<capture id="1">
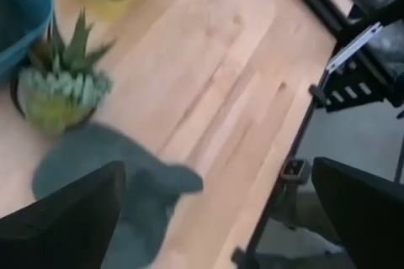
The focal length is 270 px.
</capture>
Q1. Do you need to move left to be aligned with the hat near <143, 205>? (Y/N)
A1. Y.

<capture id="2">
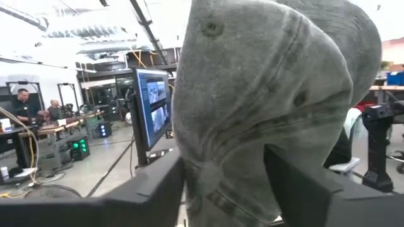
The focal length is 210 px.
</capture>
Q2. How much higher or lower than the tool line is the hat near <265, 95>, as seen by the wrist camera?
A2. Up by 34 mm.

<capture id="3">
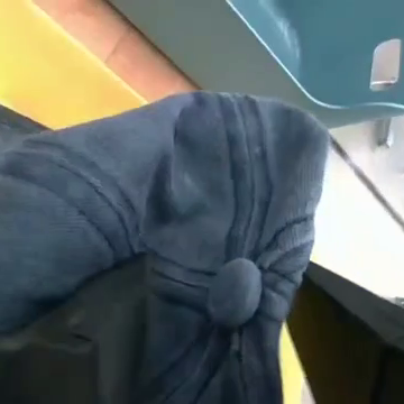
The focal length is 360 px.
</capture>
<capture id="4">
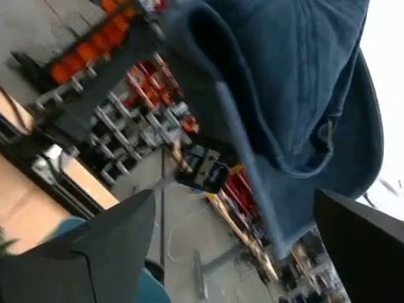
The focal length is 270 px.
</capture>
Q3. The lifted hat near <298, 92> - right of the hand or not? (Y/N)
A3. Y.

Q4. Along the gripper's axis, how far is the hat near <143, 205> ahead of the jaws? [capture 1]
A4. Approx. 223 mm.

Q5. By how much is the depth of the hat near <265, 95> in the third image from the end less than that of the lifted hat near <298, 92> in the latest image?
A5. 73 mm.

